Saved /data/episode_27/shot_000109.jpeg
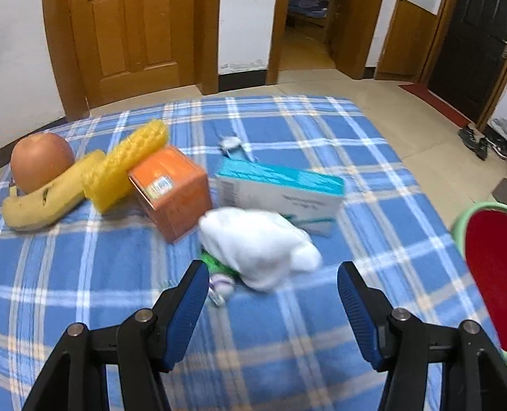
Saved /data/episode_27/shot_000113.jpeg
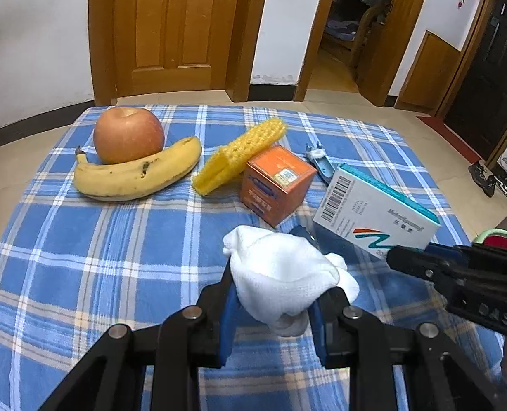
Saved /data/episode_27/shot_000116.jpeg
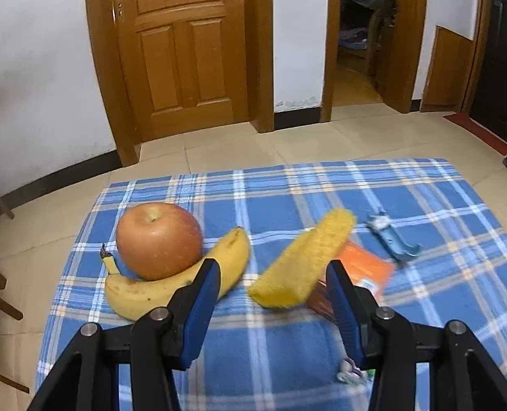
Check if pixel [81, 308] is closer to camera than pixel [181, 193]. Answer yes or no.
yes
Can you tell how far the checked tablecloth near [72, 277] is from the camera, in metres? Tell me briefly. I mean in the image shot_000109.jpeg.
Close to 0.16 meters.
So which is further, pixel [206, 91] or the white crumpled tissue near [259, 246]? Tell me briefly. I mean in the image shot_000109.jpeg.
The more distant is pixel [206, 91].
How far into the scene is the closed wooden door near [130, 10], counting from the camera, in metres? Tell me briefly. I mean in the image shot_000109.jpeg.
It's roughly 1.04 meters from the lens.
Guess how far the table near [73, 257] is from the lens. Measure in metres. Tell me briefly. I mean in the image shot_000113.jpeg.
About 0.17 meters from the camera.
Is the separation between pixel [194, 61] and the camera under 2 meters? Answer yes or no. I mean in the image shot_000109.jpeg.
yes
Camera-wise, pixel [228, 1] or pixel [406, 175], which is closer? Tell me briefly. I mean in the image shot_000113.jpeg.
Pixel [406, 175], I think.
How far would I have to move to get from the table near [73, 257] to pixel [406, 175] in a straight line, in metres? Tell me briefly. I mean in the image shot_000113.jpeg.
Estimated: 0.40 meters.
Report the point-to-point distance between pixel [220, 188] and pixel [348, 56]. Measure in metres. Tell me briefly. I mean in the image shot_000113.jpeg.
The distance is about 3.51 meters.
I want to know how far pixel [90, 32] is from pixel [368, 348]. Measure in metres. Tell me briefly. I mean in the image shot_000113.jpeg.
Around 1.55 meters, point to point.
